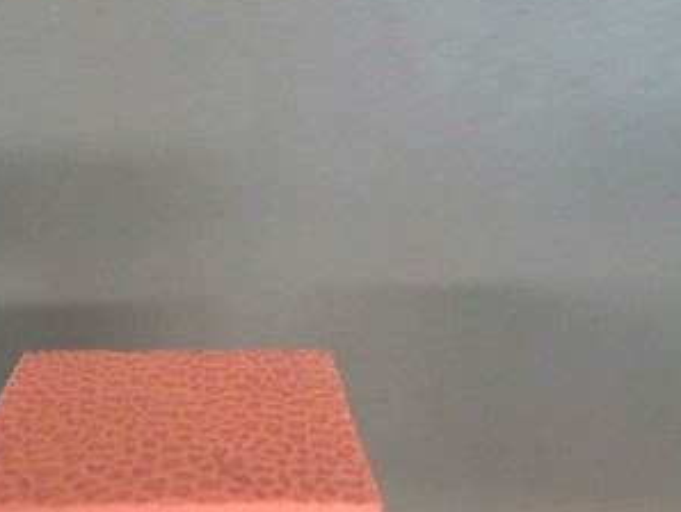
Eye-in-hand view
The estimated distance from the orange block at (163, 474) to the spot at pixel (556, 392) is 197 mm.
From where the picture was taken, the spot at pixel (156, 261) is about 276 mm away.
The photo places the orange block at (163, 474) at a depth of 126 mm.
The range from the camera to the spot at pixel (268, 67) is 270 mm.
